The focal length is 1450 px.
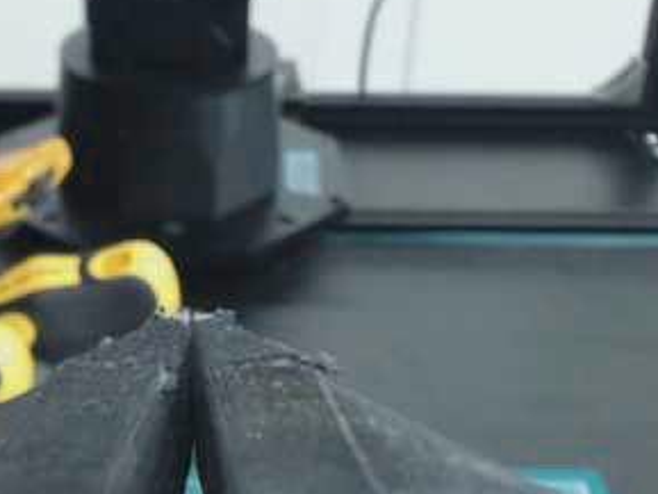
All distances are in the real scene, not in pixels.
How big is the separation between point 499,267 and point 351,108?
19.4 cm

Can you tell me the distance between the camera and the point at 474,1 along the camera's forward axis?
147.9 centimetres

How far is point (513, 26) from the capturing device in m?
1.50

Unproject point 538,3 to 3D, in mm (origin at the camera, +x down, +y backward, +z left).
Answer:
(-247, -1497, -212)

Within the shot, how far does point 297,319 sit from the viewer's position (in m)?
0.71

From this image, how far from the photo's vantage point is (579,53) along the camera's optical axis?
153.9 cm

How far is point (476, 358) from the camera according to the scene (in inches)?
27.39

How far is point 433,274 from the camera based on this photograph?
76.5 centimetres

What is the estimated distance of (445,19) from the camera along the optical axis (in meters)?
1.48

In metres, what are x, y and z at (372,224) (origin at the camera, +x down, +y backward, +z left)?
(-0.012, -0.793, -0.023)

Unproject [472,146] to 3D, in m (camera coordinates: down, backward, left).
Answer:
(-0.062, -0.912, -0.089)

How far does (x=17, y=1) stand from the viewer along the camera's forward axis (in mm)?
1342

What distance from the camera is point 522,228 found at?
0.80 meters

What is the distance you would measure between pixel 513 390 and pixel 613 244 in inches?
6.45
